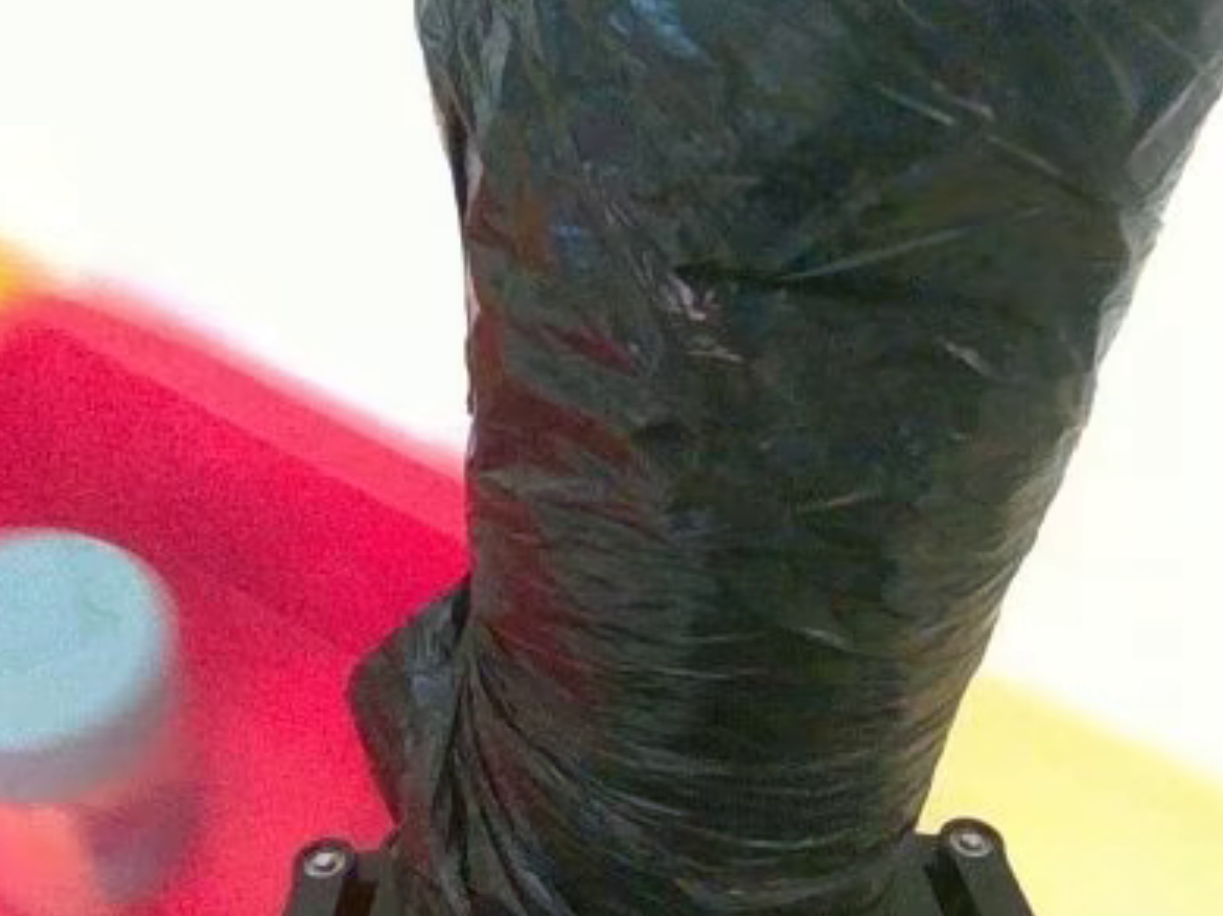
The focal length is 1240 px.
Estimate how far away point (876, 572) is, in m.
0.082
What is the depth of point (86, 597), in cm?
23.3
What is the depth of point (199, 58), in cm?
25.8
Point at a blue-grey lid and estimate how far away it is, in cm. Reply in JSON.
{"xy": [26, 650], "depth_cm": 22.4}
